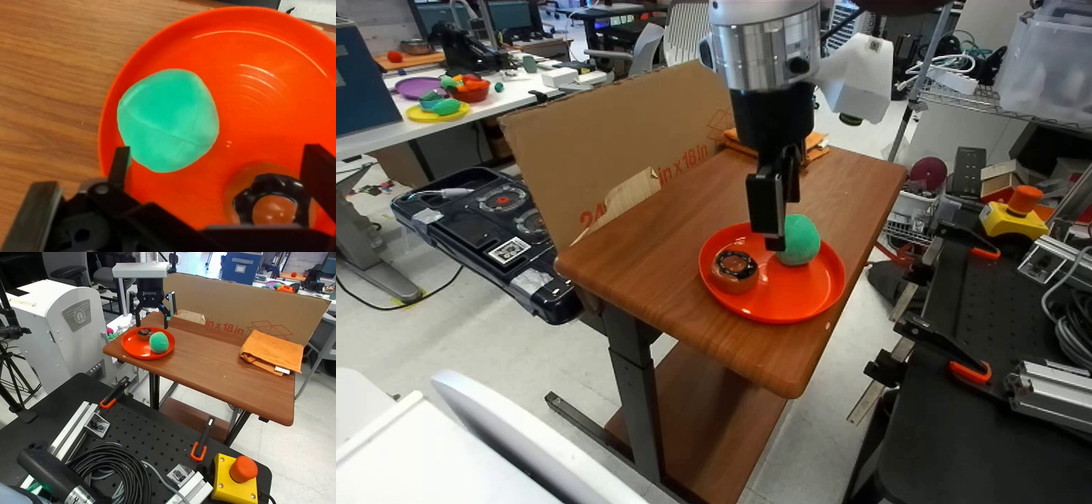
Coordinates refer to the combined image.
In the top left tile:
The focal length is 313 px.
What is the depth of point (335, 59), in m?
0.207
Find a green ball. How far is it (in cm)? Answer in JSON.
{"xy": [167, 118], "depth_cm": 18.2}
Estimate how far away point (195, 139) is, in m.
0.185
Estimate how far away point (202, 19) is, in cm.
21.1
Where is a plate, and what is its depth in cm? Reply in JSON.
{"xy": [302, 110], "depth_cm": 22.2}
